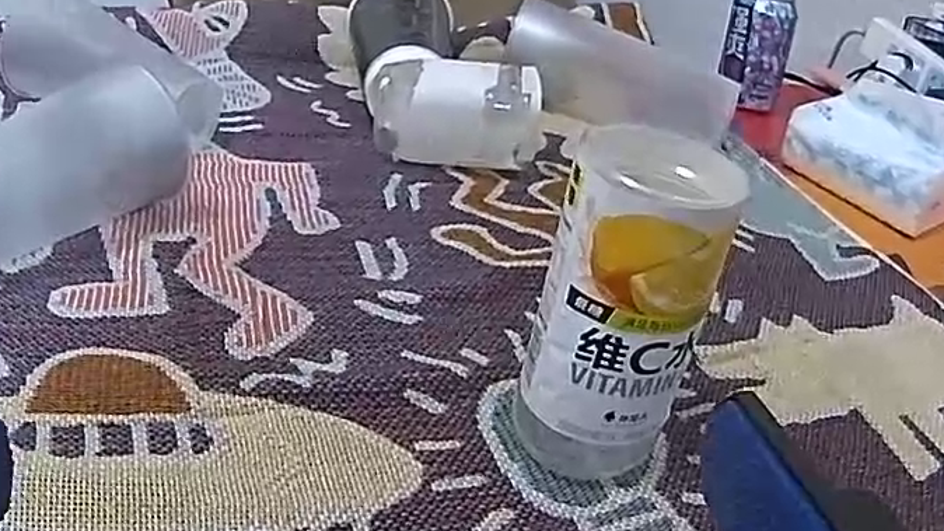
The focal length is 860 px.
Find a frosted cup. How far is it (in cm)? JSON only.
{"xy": [90, 153], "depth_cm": 42.9}
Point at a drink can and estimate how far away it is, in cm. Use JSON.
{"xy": [775, 7], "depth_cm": 72.3}
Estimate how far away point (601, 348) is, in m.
0.290
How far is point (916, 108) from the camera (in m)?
0.562
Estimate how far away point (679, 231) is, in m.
0.265
